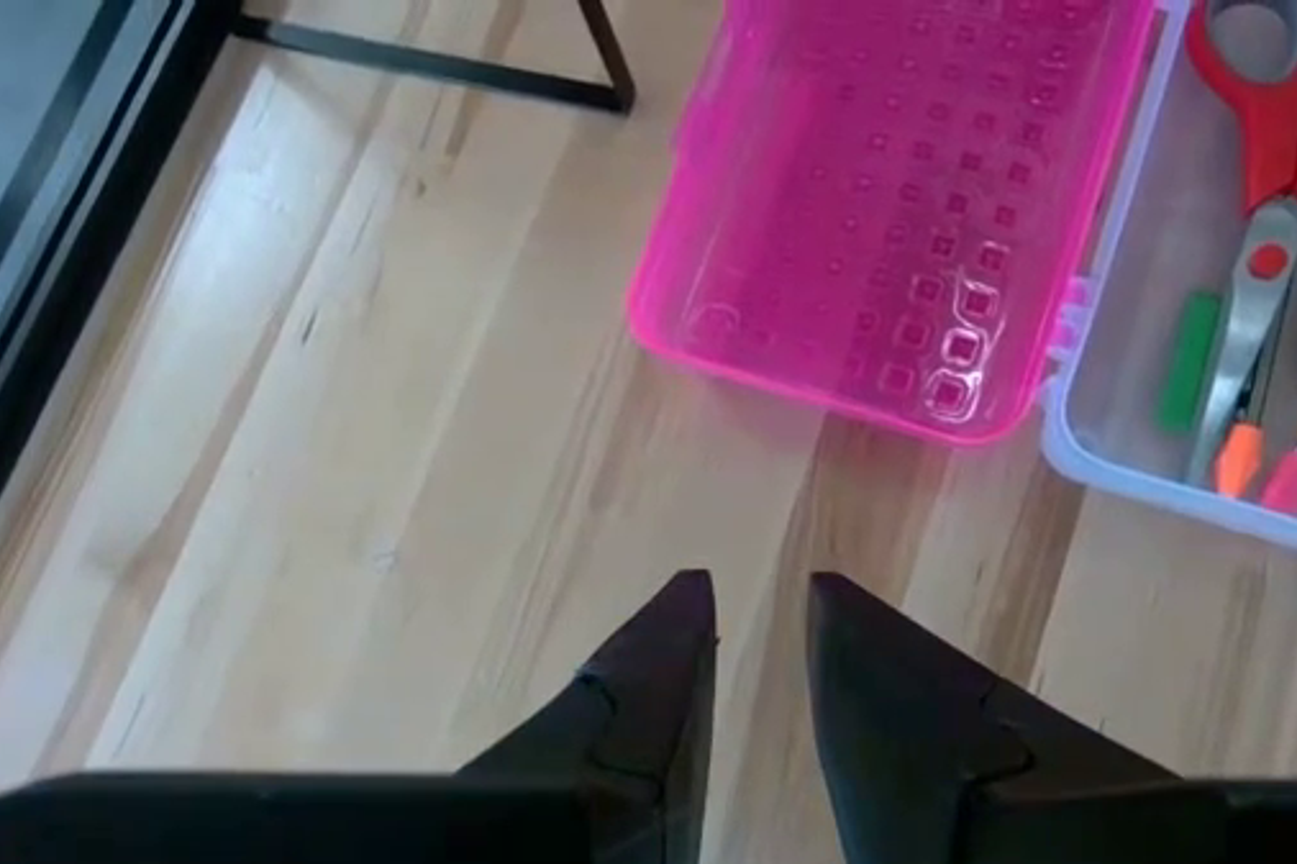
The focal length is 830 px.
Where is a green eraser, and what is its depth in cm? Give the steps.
Location: (1200, 308)
Edge pixels: (1172, 431), (1204, 294)
Span in pixels = sqrt((1204 - 1172)**2 + (431 - 294)**2) = 141 px
Actual span ~ 4.7 cm
Distance = focal length * actual span / span in pixels = 830 * 4.7 / 141 = 27.7 cm
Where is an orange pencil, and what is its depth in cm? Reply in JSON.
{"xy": [1288, 496], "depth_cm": 24.9}
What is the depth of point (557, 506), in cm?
30.1
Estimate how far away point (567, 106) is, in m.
0.336
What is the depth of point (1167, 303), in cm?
27.4
